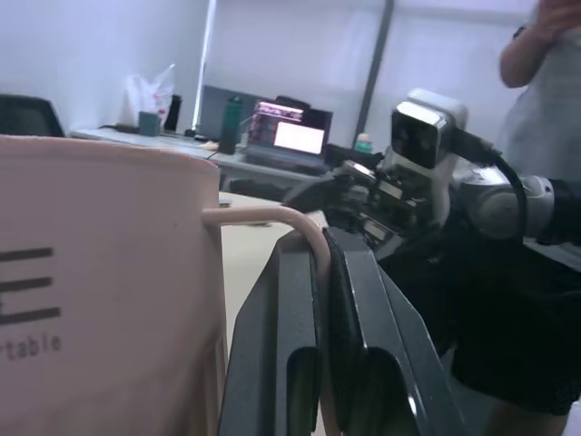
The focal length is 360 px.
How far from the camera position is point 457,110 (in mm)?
247

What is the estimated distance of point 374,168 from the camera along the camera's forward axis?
282 mm

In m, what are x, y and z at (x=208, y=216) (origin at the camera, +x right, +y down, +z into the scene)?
(-0.020, -0.001, 0.089)

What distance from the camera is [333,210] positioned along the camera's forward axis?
11.08 inches

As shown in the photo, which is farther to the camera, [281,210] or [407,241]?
[407,241]

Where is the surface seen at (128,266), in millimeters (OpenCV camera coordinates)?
(-34, 10, 74)

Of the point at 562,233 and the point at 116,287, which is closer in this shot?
the point at 116,287

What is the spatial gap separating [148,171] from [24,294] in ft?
0.106

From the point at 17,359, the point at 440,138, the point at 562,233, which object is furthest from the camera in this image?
the point at 562,233

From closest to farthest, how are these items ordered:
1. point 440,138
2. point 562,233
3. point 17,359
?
point 17,359 < point 440,138 < point 562,233

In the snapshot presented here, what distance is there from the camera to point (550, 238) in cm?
35.4

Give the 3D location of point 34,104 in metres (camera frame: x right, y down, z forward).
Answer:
(-0.661, -0.296, 0.914)

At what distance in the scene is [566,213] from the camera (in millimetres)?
328

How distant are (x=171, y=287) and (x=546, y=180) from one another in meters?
0.369

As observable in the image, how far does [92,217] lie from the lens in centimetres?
7.0

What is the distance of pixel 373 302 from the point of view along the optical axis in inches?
2.59

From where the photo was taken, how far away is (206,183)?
0.291 feet

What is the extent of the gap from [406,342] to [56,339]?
0.064 meters

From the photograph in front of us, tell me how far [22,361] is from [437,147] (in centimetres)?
24.8

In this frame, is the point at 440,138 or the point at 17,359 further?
the point at 440,138

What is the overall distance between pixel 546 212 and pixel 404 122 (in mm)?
188

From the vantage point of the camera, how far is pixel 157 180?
0.078 meters
